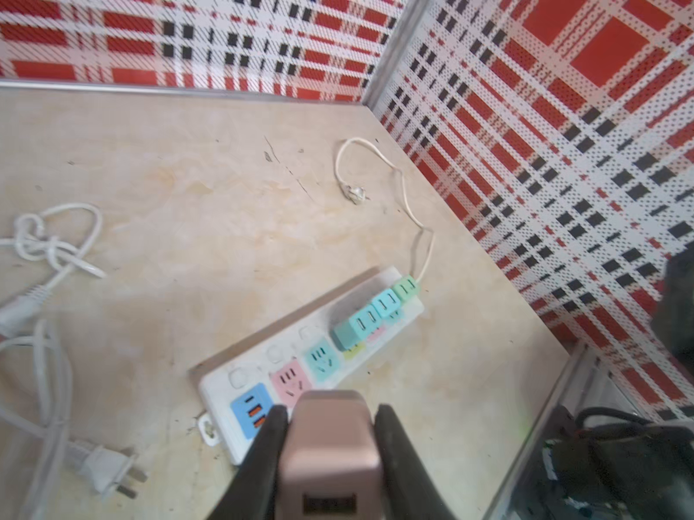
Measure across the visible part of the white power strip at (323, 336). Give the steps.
Physical size ≈ 29.9 cm
Edge pixels: (213, 426), (401, 274)
Size in the image = √((401 − 213)² + (426 − 274)²) = 242 px
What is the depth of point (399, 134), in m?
0.812
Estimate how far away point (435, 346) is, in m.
0.439
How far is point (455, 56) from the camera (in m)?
0.658
